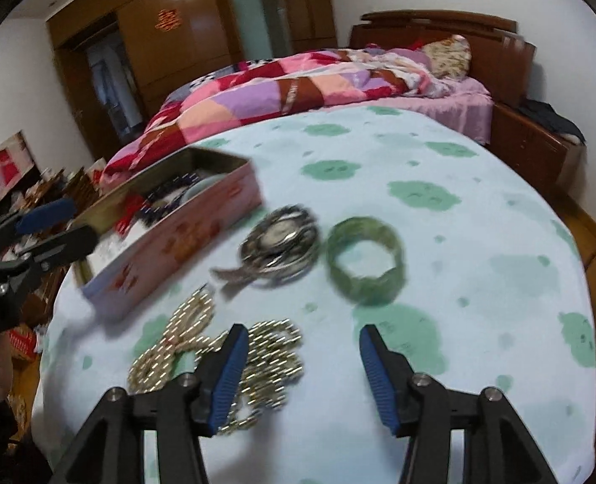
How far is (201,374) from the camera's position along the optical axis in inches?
3.03

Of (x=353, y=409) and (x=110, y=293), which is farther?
(x=110, y=293)

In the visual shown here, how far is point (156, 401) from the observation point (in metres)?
0.065

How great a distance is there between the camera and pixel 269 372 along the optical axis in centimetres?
13.1

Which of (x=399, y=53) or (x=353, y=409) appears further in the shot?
(x=399, y=53)

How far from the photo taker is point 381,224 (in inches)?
7.47

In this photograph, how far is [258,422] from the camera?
0.113 metres

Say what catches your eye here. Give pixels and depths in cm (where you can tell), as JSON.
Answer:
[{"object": "green bangle", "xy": [364, 259]}, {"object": "watch", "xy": [279, 238], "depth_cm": 20.0}, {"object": "gold beads", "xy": [266, 357], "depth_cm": 13.9}]

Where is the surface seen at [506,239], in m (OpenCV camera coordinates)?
(0.177, -0.007, 0.167)

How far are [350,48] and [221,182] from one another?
2972 millimetres

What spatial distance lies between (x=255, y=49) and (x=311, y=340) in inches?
166.66

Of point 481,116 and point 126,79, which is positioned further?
point 126,79

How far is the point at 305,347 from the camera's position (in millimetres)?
145

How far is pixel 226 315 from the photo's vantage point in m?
0.171

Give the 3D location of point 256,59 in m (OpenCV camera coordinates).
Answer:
(-0.624, -2.813, 3.176)

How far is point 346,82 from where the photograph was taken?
0.974m

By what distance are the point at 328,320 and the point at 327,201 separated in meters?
0.126

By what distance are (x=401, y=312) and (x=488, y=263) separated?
0.085 m
